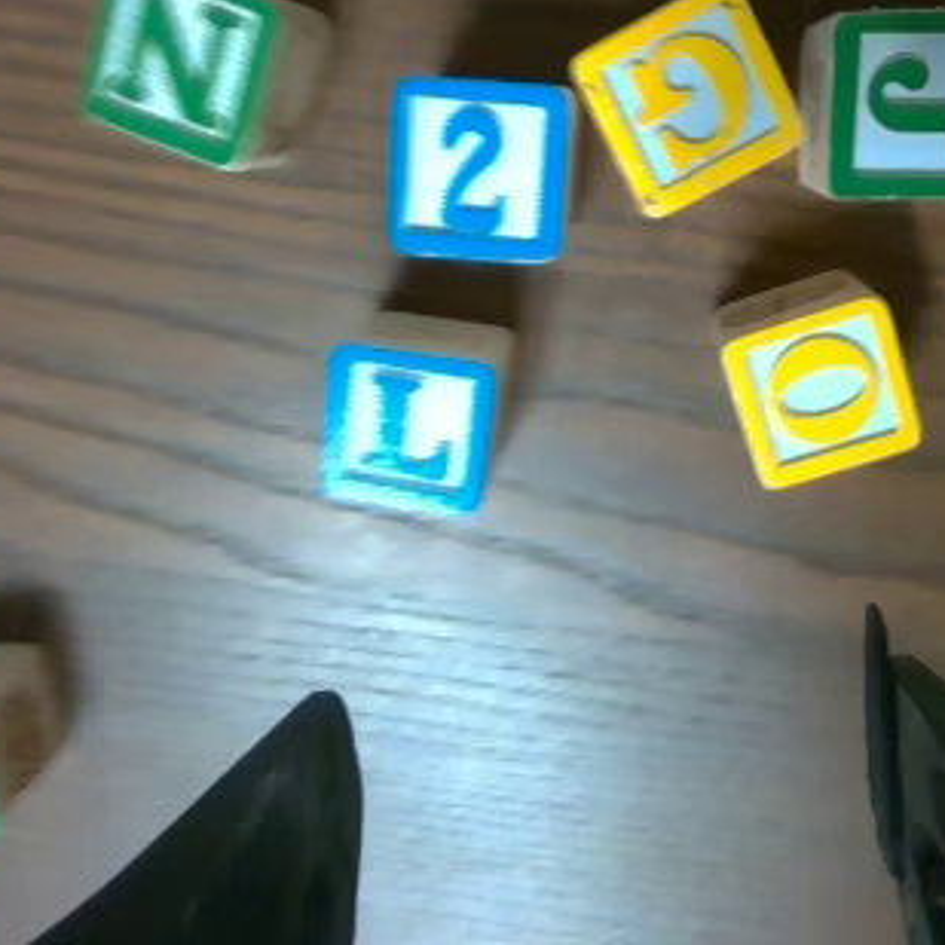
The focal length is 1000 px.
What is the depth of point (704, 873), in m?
0.240
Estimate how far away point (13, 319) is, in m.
0.211
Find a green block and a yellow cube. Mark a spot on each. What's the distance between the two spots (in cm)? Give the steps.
Green block: at (909, 71), depth ≈ 15.9 cm
Yellow cube: at (815, 362), depth ≈ 17.3 cm
Difference across the image ≈ 4.8 cm
Depth difference = 17.3 - 15.9 = 1.4 cm
Straight-line distance = sqrt(difference across the image^2 + depth difference^2) = sqrt(4.8^2 + 1.4^2) = 5.0 cm
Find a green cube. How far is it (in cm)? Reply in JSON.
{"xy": [209, 53], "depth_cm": 16.4}
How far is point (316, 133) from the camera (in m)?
0.197
